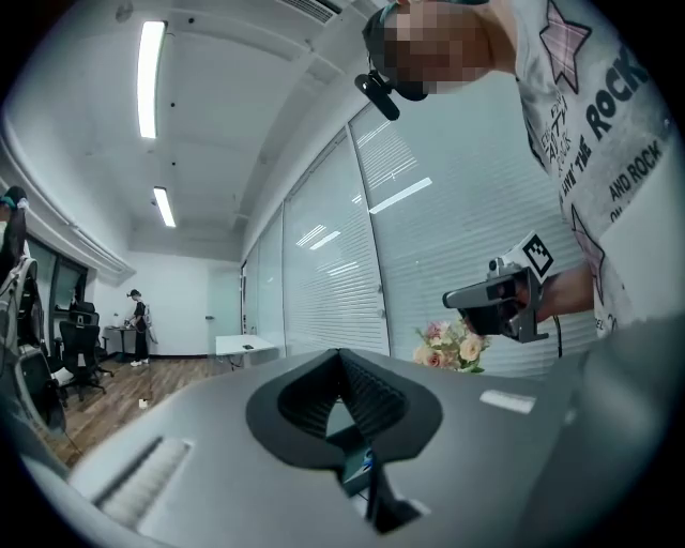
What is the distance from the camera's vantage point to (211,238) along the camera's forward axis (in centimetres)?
371.0

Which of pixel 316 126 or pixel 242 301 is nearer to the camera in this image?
pixel 316 126

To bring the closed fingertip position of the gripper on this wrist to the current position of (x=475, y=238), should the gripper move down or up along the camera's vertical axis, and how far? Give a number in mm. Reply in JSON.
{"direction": "up", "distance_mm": 164}

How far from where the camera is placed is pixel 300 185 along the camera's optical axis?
1.512m

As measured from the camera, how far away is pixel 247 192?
9.573ft

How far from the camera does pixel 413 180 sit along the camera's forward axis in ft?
1.982

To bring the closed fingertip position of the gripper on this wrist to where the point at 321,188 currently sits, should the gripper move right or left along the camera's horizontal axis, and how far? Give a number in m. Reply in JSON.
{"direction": "left", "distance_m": 0.159}

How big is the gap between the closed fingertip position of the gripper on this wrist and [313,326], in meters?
1.024

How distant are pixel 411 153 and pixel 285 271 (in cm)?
137.0

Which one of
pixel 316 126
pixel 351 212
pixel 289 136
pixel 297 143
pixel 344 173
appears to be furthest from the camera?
pixel 289 136

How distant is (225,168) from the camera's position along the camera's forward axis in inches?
85.98

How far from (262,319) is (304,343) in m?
1.205

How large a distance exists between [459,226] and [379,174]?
486 mm

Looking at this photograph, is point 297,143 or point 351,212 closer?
point 351,212

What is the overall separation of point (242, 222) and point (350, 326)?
4511mm

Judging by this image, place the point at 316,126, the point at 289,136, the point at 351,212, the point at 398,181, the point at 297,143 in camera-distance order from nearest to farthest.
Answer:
the point at 398,181 → the point at 351,212 → the point at 316,126 → the point at 297,143 → the point at 289,136

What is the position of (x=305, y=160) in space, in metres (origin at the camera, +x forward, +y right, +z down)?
(1.425, -0.360, -1.138)

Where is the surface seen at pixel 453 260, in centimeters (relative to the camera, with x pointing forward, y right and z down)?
(48.3, 38.0, -3.9)

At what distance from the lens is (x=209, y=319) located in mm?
3314

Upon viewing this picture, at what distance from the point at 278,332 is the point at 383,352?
4.119 feet

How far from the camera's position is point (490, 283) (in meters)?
0.163

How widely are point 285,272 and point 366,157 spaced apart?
119.0cm

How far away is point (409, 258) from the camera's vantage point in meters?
0.605

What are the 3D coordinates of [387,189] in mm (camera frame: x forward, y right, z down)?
(699, 221, -389)

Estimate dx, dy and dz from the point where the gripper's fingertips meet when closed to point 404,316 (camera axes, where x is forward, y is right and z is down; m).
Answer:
(0.489, 0.239, 0.121)

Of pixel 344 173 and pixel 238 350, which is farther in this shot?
pixel 238 350

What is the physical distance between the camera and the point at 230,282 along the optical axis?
3869 millimetres
